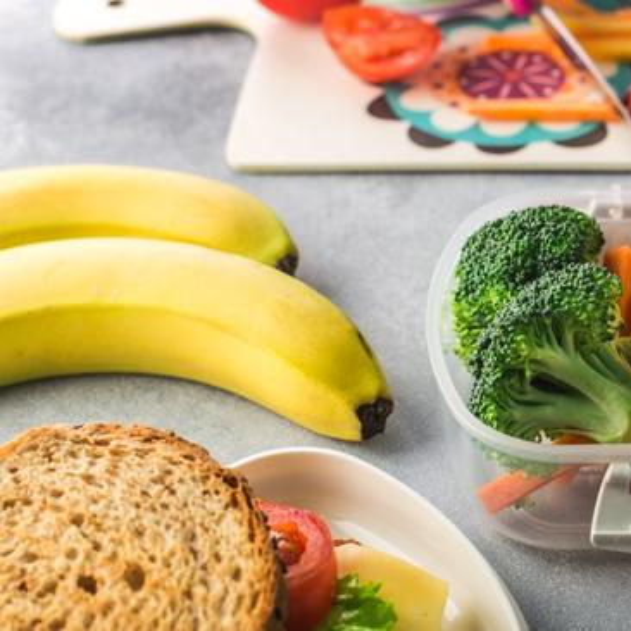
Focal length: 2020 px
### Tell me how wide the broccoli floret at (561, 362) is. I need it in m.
Just about 0.050m.

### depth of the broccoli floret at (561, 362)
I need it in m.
0.576m.

